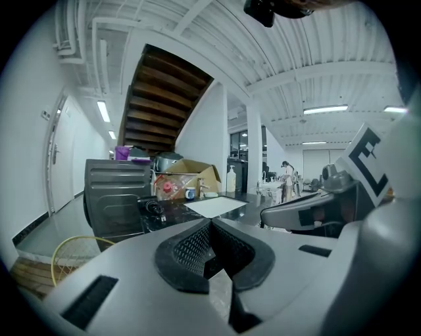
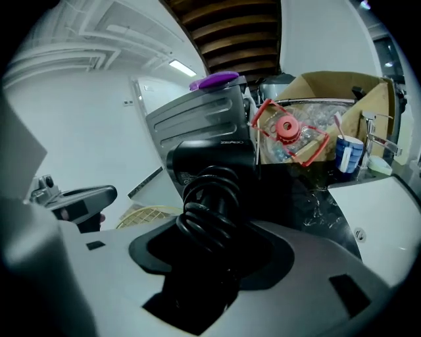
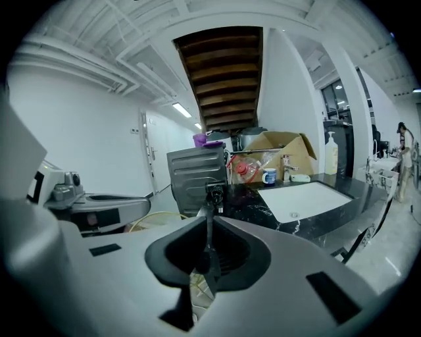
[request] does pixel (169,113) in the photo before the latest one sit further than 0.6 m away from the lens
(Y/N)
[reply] N.
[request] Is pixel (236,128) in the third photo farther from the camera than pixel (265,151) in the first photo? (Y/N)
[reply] N.
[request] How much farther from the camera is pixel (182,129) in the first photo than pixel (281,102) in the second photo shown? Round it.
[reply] 1.8 m.
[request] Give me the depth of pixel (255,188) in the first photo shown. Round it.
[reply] 1.6 m.
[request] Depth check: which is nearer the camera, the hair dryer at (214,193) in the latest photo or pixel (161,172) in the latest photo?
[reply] The hair dryer at (214,193) in the latest photo.
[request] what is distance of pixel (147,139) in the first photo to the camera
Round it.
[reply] 2.1 m.
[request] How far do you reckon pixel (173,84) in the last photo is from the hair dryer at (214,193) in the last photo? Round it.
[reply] 2.4 m.
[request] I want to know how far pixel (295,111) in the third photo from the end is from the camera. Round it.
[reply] 2.1 m.
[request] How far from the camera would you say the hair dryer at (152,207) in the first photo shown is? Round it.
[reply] 0.4 m.
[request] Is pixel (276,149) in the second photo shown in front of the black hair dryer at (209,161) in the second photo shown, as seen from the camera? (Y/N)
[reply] N.
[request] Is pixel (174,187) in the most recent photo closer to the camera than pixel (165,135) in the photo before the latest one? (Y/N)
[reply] N.
